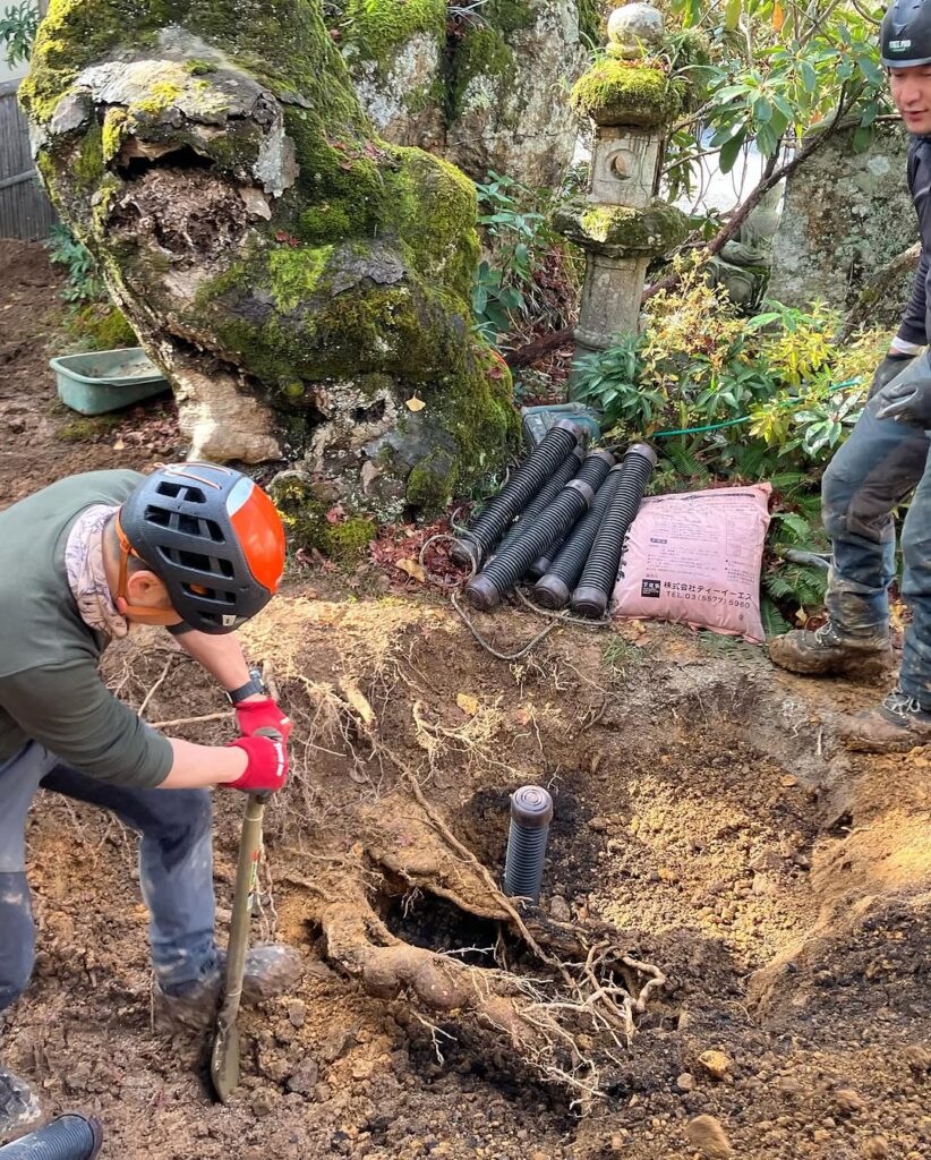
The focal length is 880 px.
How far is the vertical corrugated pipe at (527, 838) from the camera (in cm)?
277.9
